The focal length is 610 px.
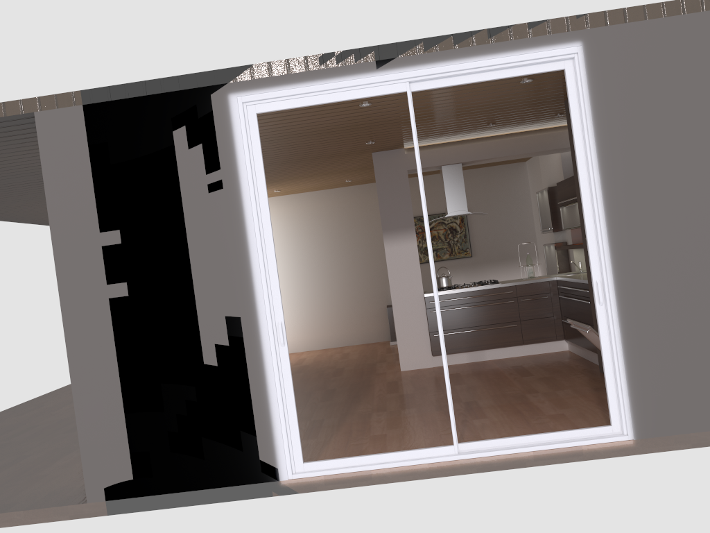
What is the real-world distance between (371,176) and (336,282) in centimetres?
198

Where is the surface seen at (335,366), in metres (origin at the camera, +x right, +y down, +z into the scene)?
(-0.26, 1.39, 8.53)

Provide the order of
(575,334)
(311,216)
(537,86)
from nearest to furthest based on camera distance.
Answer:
(537,86) < (575,334) < (311,216)

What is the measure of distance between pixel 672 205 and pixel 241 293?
9.49 ft

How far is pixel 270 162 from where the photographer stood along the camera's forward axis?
23.8ft

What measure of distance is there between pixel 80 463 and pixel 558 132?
622 cm

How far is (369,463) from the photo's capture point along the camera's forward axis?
4.14m

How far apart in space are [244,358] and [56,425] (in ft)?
13.6

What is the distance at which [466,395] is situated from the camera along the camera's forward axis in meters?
5.84

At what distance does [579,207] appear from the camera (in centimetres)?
606

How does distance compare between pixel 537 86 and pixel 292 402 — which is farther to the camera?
pixel 537 86

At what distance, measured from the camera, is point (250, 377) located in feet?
13.6

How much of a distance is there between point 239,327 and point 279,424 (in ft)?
2.31

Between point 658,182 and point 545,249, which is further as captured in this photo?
point 545,249

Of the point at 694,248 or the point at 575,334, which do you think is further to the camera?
the point at 575,334

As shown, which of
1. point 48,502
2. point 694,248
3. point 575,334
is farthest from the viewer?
point 575,334

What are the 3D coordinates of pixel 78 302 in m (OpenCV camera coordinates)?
(-1.89, 0.25, 4.20)

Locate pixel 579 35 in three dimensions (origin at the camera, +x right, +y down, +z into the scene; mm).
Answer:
(1463, -1504, 4011)

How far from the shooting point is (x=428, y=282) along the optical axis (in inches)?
411

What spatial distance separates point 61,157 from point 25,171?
7.10 ft

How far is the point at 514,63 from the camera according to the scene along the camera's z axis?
4.06 m

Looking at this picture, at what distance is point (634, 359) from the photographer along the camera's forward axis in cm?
402

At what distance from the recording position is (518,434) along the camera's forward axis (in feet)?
14.6
